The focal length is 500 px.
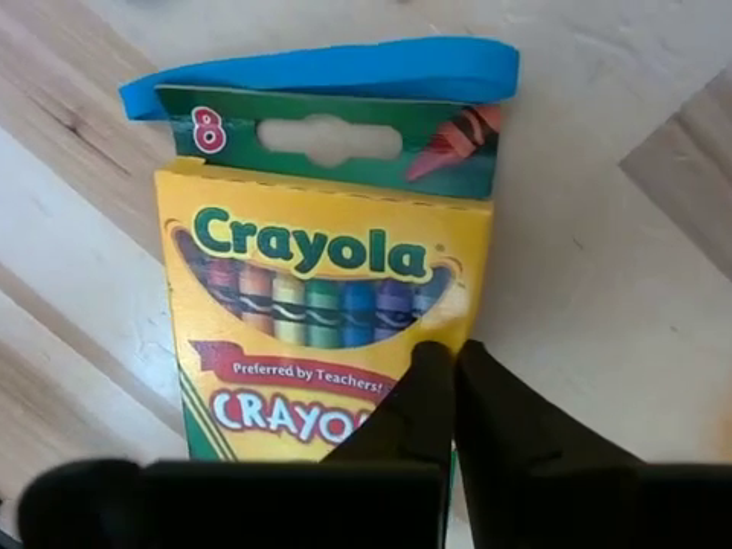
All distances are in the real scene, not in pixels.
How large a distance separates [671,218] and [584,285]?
1.9cm

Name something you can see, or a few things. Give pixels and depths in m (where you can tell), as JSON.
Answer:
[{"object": "blue rubber band", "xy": [327, 75]}, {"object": "yellow-green crayon box", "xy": [321, 330], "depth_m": 0.098}]

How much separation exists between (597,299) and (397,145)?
0.047 m

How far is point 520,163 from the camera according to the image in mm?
84

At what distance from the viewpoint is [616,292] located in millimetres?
89

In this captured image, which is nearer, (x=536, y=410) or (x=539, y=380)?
(x=536, y=410)

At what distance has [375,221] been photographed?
0.286 feet

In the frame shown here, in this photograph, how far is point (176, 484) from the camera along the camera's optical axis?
0.036 m

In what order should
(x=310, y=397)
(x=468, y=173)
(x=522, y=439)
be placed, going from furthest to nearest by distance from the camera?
(x=310, y=397) > (x=468, y=173) > (x=522, y=439)

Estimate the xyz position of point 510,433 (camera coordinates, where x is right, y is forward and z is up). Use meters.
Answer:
(0.019, 0.065, -0.021)

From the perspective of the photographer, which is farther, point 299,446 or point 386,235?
point 299,446

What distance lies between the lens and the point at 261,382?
0.105 metres

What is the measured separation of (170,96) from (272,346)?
0.050 m

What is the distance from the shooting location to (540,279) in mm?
91

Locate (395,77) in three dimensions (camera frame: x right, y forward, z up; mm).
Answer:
(5, 82, 33)

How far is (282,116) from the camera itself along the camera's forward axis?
0.290 ft

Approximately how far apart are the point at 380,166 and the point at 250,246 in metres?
0.028

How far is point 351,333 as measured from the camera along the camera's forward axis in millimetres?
97
